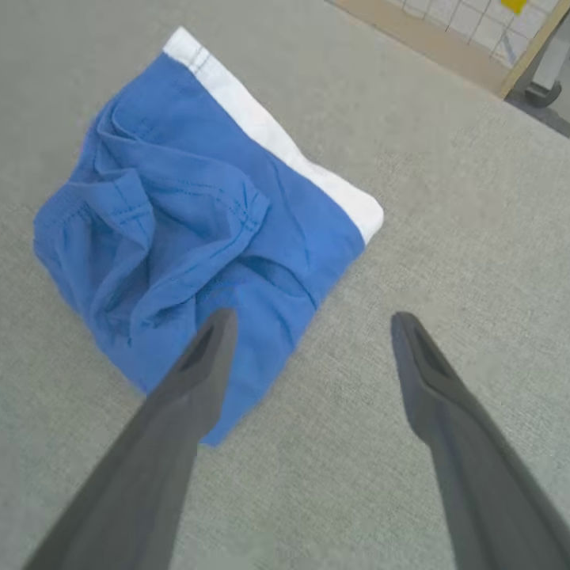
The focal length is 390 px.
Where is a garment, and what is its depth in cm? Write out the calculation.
Location: (194, 224)
Edges: (85, 140), (301, 333)
Apparent span = √((301 - 85)² + (333 - 140)²) = 290 px
Physical span ≈ 14.5 cm
Distance = focal length × physical span / apparent span = 390 × 14.5 / 290 = 19.5 cm
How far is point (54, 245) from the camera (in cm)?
18.5
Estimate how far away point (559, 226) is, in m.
0.28
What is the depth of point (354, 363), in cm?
22.5
